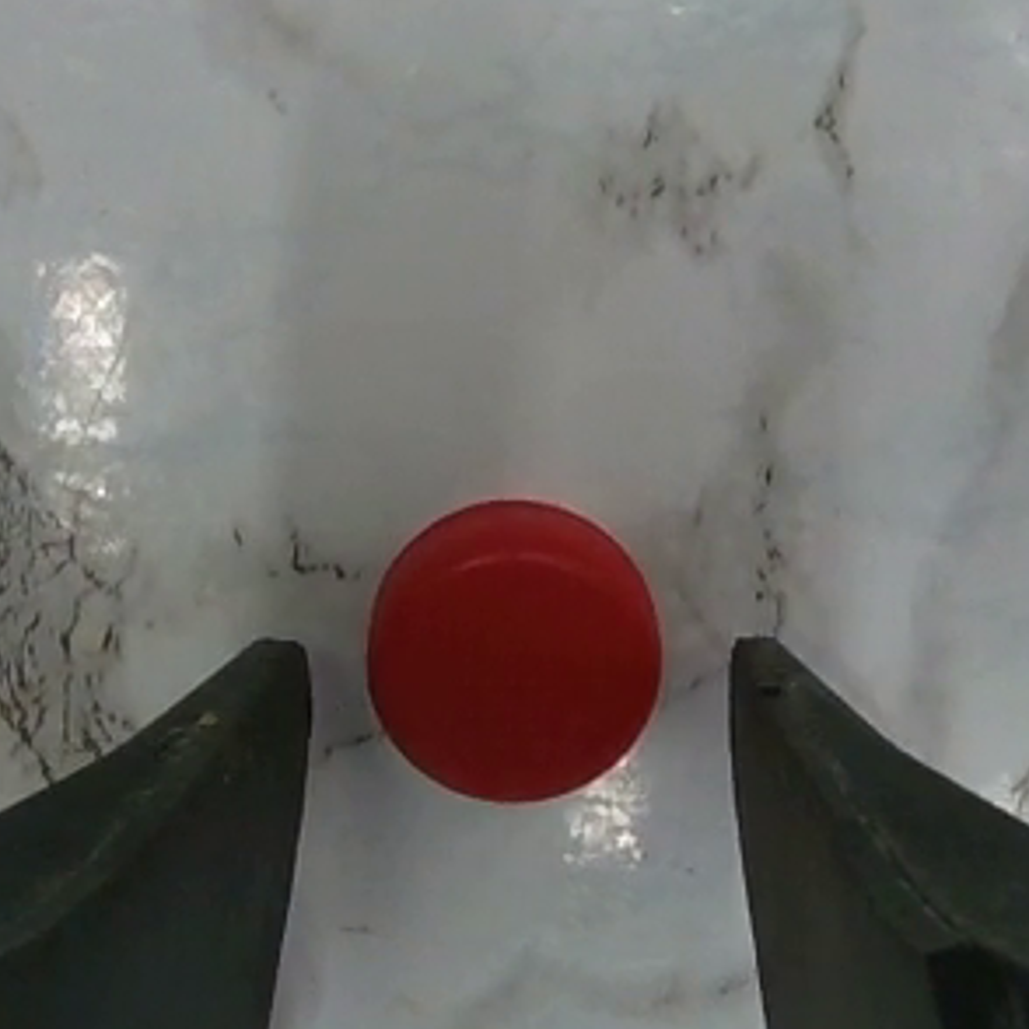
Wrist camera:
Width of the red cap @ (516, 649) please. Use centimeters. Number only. 3
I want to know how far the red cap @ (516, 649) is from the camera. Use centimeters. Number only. 14
